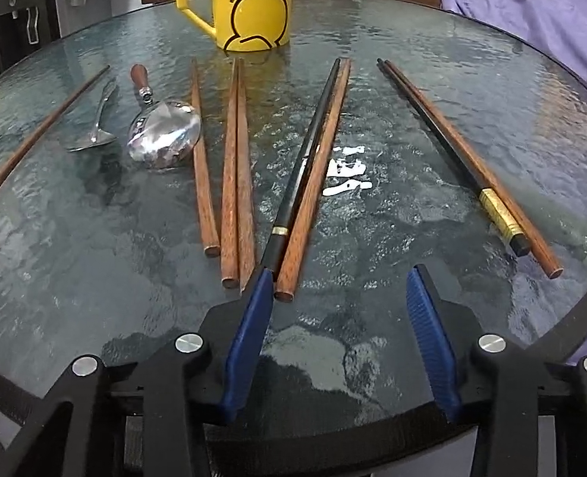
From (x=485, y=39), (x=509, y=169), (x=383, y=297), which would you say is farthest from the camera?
(x=485, y=39)

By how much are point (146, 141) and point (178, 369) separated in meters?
0.16

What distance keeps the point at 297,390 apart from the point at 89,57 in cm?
44.8

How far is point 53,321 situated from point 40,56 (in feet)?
1.63

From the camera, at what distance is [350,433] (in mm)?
100

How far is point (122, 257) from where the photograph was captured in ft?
0.49

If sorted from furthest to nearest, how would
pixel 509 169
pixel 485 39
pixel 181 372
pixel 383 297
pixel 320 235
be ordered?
pixel 485 39 > pixel 509 169 > pixel 320 235 > pixel 383 297 > pixel 181 372

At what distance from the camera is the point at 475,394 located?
67mm

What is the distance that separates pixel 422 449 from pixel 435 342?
0.04 metres

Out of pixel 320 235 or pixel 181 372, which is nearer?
pixel 181 372

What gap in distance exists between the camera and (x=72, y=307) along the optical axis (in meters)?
0.13

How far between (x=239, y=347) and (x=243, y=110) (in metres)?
0.18

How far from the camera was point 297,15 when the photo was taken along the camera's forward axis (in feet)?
1.47

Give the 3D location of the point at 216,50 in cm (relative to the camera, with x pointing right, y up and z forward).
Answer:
(-8.5, 19.0, 33.8)

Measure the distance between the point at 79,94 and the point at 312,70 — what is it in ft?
0.72

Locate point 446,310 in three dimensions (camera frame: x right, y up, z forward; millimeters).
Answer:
(41, -21, 93)

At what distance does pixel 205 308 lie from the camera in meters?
0.13

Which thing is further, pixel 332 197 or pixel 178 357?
pixel 332 197

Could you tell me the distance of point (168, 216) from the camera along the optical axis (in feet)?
0.55

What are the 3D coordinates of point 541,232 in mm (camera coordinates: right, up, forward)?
(121, -2, 151)

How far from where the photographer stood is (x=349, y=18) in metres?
0.43

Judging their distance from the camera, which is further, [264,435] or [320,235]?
[320,235]

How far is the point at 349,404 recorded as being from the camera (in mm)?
107
